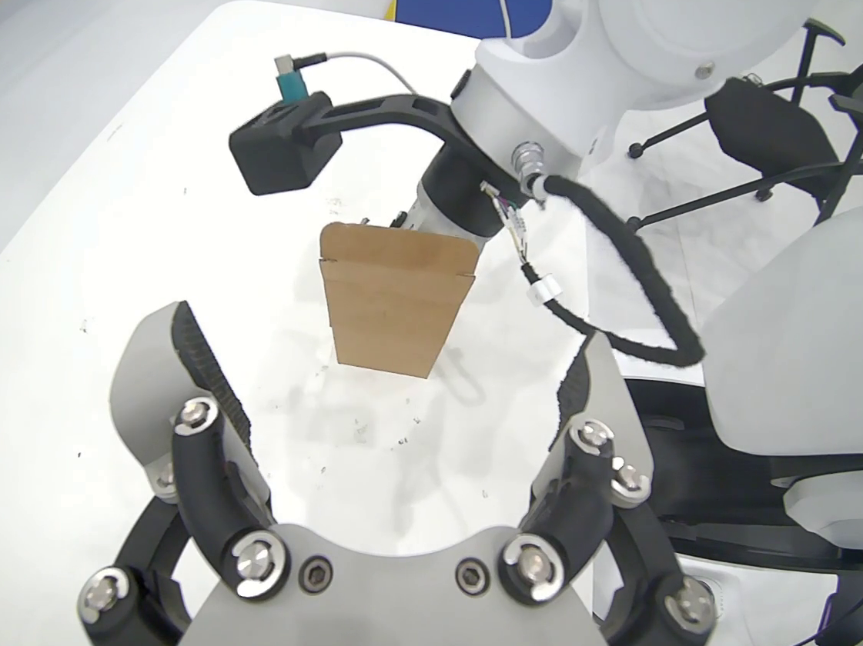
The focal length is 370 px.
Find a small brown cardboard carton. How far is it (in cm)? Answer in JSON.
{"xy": [396, 288], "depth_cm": 20.4}
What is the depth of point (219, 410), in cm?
8.0
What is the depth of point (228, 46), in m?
0.525
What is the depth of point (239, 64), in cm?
50.8
